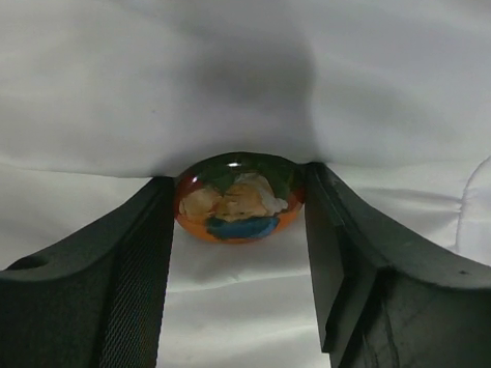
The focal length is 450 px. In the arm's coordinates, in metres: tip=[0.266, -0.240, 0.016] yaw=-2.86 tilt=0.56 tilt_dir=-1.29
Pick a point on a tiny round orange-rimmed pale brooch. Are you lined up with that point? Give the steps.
Tiny round orange-rimmed pale brooch: pixel (239, 194)
Spot straight below the gripper: (245, 177)
Error right in the image: about -0.002 m
Error up in the image: about 0.001 m
Image right, in the arm's axes = (cos(yaw), sin(yaw)) = (cos(-2.86), sin(-2.86)) = (-0.961, -0.278)
Image up, in the arm's axes = (-sin(yaw), cos(yaw)) = (0.278, -0.961)
Move = error right * image right + error up * image up = -0.002 * (-0.961, -0.278) + 0.001 * (0.278, -0.961) = (0.002, 0.000) m
Target = tip + move = (0.266, -0.240) + (0.002, 0.000) = (0.268, -0.240) m
Length of the move = sqrt(0.002^2 + 0.000^2) = 0.002 m
Lined up (within 0.02 m)? 0.002 < 0.02, so yes
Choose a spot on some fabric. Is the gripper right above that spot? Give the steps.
Fabric: pixel (78, 30)
Spot straight below the gripper: (245, 177)
Error right in the image: about -0.047 m
Error up in the image: about 0.049 m
Image right, in the arm's axes = (cos(yaw), sin(yaw)) = (cos(-2.86), sin(-2.86)) = (-0.961, -0.278)
Image up, in the arm's axes = (-sin(yaw), cos(yaw)) = (0.278, -0.961)
Move = error right * image right + error up * image up = -0.047 * (-0.961, -0.278) + 0.049 * (0.278, -0.961) = (0.059, -0.034) m
Target = tip + move = (0.266, -0.240) + (0.059, -0.034) = (0.325, -0.274) m
Length of the move = sqrt(0.059^2 + (-0.034)^2) = 0.068 m
Lined up (within 0.02 m)? 0.068 >= 0.02, so no
